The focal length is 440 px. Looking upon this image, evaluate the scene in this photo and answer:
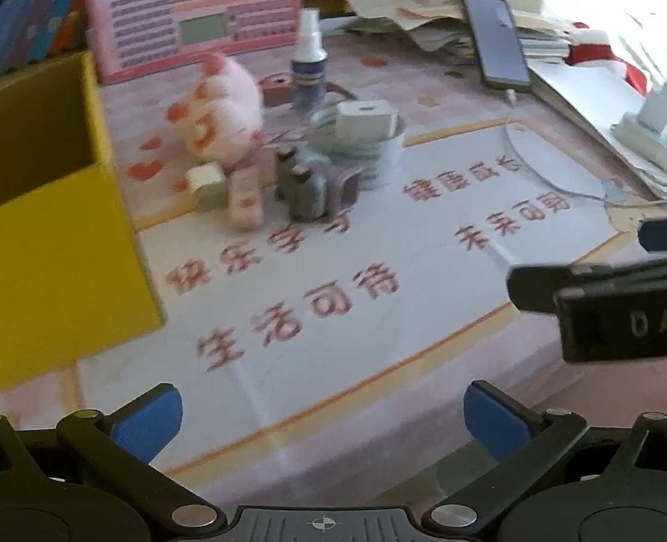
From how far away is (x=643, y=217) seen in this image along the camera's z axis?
36.2 cm

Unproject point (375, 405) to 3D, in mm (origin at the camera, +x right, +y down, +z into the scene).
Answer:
(23, 72, 230)

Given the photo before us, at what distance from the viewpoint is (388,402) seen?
23.1 cm

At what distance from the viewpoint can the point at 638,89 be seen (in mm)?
930

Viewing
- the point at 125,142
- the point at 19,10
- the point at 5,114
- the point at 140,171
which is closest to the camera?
the point at 5,114

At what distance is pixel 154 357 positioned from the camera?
9.53 inches

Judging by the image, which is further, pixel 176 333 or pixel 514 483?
pixel 176 333

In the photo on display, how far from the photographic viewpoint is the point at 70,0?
19.43 inches

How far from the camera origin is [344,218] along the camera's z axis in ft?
1.093

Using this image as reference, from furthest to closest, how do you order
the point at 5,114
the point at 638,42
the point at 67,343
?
the point at 638,42
the point at 5,114
the point at 67,343

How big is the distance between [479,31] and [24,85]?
20.87 inches

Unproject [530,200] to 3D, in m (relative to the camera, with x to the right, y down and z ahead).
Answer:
(0.174, -0.063, 0.362)

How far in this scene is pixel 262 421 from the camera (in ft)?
0.722

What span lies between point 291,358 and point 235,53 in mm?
517

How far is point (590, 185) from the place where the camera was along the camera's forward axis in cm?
38.9

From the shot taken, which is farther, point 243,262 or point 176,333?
point 243,262

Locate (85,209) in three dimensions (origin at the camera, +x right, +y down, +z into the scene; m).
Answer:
(-0.113, -0.029, 0.179)

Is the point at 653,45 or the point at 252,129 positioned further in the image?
the point at 653,45

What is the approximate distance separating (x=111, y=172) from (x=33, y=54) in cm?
57.9

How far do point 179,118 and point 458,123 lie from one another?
11.27 inches

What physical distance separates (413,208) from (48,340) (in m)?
0.275

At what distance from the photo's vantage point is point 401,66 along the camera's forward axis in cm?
57.0

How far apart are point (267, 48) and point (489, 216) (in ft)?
1.481
